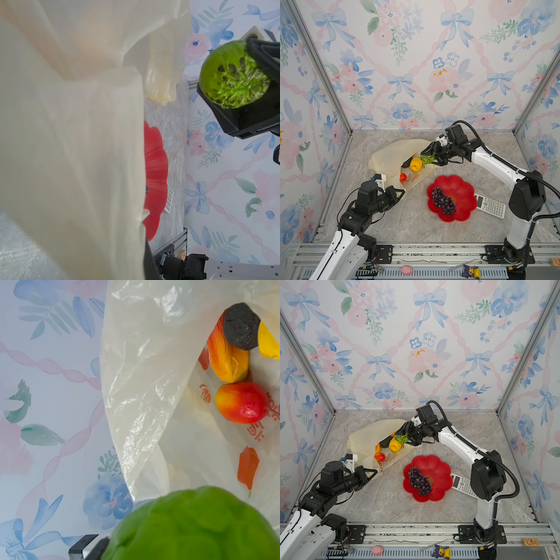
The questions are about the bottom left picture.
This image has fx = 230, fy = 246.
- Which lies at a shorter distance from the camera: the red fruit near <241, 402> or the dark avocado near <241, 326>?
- the dark avocado
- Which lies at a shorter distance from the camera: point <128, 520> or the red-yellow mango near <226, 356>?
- point <128, 520>
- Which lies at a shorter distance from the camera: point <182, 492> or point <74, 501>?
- point <182, 492>
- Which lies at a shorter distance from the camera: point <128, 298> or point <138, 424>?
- point <128, 298>
